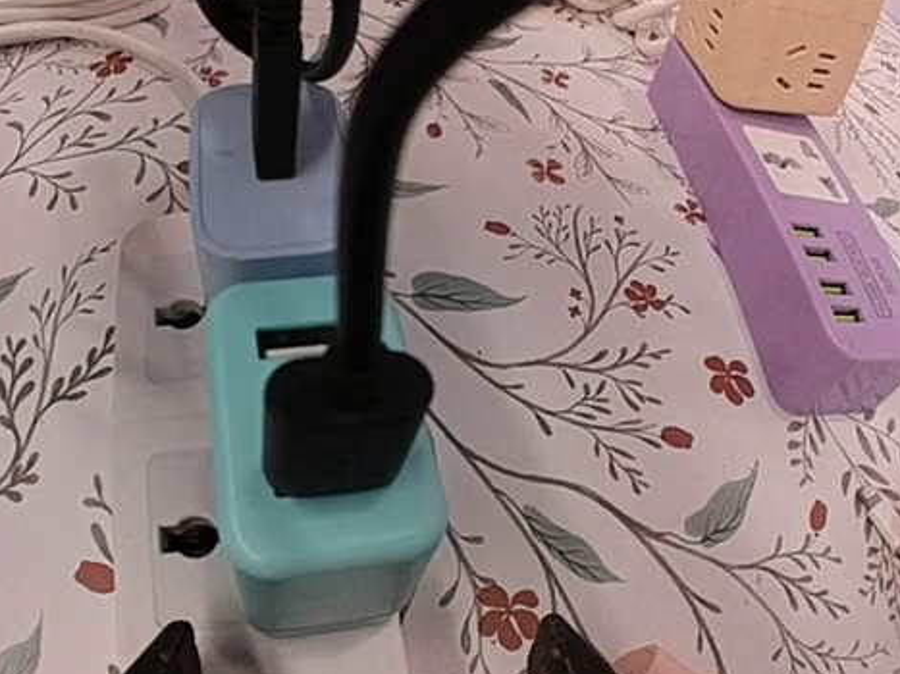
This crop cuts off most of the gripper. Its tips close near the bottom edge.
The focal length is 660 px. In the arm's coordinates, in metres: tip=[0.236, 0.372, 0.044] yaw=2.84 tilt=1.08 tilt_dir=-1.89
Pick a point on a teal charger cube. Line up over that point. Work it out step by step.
Teal charger cube: pixel (324, 518)
Spot straight below the gripper: (362, 653)
Error right in the image ≈ -0.006 m
Error up in the image ≈ 0.010 m
Image right, in the arm's axes = (cos(yaw), sin(yaw)) = (cos(2.84), sin(2.84)) = (-0.955, 0.297)
Image up, in the arm's axes = (-sin(yaw), cos(yaw)) = (-0.297, -0.955)
Move = error right * image right + error up * image up = -0.006 * (-0.955, 0.297) + 0.010 * (-0.297, -0.955) = (0.003, -0.011) m
Goal = tip + move = (0.236, 0.372) + (0.003, -0.011) = (0.239, 0.361) m
Length of the move = sqrt(0.003^2 + (-0.011)^2) = 0.011 m
Lined up already (within 0.02 m)? 0.011 < 0.02, so yes
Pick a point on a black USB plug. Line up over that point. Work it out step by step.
Black USB plug: pixel (344, 422)
Spot straight below the gripper: (362, 653)
Error right in the image ≈ -0.004 m
Error up in the image ≈ 0.015 m
Image right, in the arm's axes = (cos(yaw), sin(yaw)) = (cos(2.84), sin(2.84)) = (-0.955, 0.297)
Image up, in the arm's axes = (-sin(yaw), cos(yaw)) = (-0.297, -0.955)
Move = error right * image right + error up * image up = -0.004 * (-0.955, 0.297) + 0.015 * (-0.297, -0.955) = (-0.001, -0.016) m
Goal = tip + move = (0.236, 0.372) + (-0.001, -0.016) = (0.235, 0.356) m
Length of the move = sqrt((-0.001)^2 + (-0.016)^2) = 0.016 m
Lined up already (within 0.02 m)? 0.016 < 0.02, so yes
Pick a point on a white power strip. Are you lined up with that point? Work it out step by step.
White power strip: pixel (164, 432)
Spot straight below the gripper: (362, 653)
Error right in the image ≈ -0.038 m
Error up in the image ≈ 0.041 m
Image right, in the arm's axes = (cos(yaw), sin(yaw)) = (cos(2.84), sin(2.84)) = (-0.955, 0.297)
Image up, in the arm's axes = (-sin(yaw), cos(yaw)) = (-0.297, -0.955)
Move = error right * image right + error up * image up = -0.038 * (-0.955, 0.297) + 0.041 * (-0.297, -0.955) = (0.024, -0.050) m
Goal = tip + move = (0.236, 0.372) + (0.024, -0.050) = (0.260, 0.322) m
Length of the move = sqrt(0.024^2 + (-0.050)^2) = 0.055 m
Lined up (within 0.02 m)? 0.055 >= 0.02, so no
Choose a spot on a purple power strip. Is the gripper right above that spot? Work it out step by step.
Purple power strip: pixel (787, 230)
Spot straight below the gripper: (362, 653)
Error right in the image ≈ 0.127 m
Error up in the image ≈ 0.103 m
Image right, in the arm's axes = (cos(yaw), sin(yaw)) = (cos(2.84), sin(2.84)) = (-0.955, 0.297)
Image up, in the arm's axes = (-sin(yaw), cos(yaw)) = (-0.297, -0.955)
Move = error right * image right + error up * image up = 0.127 * (-0.955, 0.297) + 0.103 * (-0.297, -0.955) = (-0.152, -0.061) m
Goal = tip + move = (0.236, 0.372) + (-0.152, -0.061) = (0.084, 0.311) m
Length of the move = sqrt((-0.152)^2 + (-0.061)^2) = 0.164 m
Lined up (within 0.02 m)? 0.164 >= 0.02, so no
